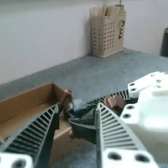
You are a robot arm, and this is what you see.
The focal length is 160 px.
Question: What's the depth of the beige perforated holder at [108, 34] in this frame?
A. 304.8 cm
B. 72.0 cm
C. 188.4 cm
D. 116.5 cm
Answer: B. 72.0 cm

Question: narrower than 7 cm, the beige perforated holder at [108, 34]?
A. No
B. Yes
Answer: A. No

